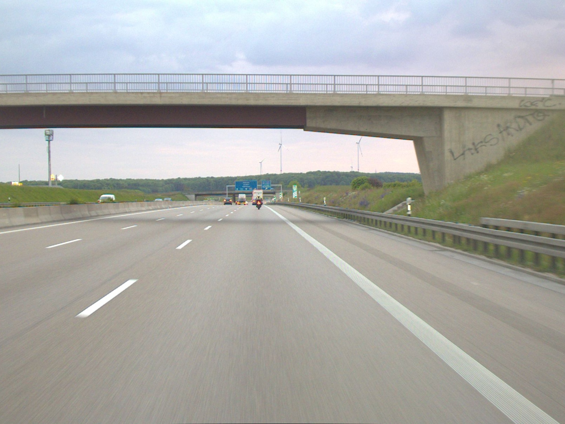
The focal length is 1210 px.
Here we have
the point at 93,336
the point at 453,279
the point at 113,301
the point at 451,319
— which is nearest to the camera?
the point at 93,336

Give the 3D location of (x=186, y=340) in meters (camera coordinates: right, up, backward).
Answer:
(-0.99, -1.31, -12.46)

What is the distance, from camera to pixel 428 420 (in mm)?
8161

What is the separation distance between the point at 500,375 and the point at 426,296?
774cm

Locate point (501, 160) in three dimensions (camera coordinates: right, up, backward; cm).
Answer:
(1205, 280, -6672)

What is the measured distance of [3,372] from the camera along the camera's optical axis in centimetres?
1016

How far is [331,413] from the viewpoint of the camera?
8.38 metres

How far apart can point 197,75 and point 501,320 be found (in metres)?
52.8

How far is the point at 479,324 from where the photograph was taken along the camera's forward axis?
1423cm

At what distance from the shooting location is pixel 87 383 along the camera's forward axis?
969cm

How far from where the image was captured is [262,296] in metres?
17.7

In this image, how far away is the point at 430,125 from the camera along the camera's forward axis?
6772 centimetres

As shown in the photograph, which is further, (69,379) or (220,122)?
(220,122)

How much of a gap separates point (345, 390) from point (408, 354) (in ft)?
7.54

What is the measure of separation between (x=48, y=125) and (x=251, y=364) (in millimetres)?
61874

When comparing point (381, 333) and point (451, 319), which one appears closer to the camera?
point (381, 333)

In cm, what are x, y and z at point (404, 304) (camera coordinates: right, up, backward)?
(168, -126, -1660)

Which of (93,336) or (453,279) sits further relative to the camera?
(453,279)

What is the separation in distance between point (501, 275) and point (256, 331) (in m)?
10.3

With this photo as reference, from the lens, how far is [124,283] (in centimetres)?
1963

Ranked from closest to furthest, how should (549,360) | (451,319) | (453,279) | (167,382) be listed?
(167,382), (549,360), (451,319), (453,279)

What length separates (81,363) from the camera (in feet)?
35.1

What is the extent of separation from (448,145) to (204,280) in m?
48.4
